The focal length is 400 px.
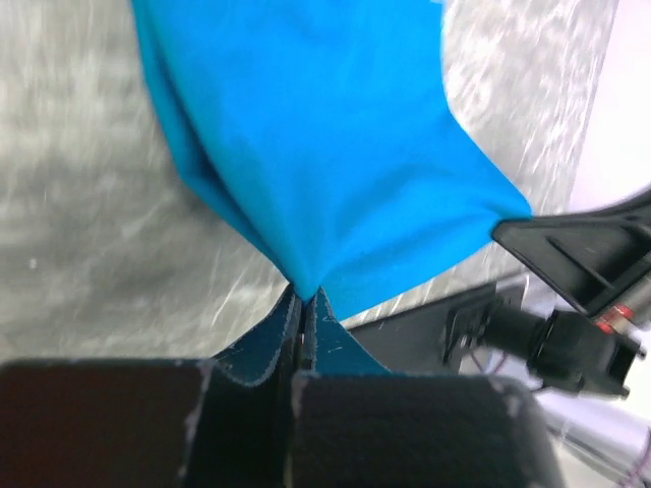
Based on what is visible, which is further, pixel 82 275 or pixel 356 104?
pixel 356 104

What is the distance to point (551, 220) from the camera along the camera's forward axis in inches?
10.27

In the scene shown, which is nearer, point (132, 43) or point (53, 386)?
point (53, 386)

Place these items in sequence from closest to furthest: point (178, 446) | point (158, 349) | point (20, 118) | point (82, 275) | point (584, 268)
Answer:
point (178, 446) → point (20, 118) → point (82, 275) → point (158, 349) → point (584, 268)

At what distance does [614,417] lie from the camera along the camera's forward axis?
0.656 meters

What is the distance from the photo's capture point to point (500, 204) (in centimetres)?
26.0

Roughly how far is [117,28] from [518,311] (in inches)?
18.76

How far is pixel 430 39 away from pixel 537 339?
1.096 ft

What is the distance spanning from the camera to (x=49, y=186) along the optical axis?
16.5cm

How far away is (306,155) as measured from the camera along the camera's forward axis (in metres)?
0.237

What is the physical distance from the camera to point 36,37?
0.493 feet

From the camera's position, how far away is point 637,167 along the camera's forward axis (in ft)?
1.988

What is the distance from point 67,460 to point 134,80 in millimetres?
185

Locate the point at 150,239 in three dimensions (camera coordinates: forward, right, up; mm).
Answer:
(199, -87, 4)

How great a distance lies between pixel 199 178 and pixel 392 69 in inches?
6.34

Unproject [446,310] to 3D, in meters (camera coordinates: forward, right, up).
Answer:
(0.433, 0.133, -0.070)

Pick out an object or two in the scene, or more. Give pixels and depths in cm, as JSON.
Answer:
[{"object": "teal shirt", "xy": [326, 153], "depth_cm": 24.6}, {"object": "tabletop", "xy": [81, 203], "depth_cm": 17.4}]

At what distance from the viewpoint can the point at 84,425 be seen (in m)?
0.031
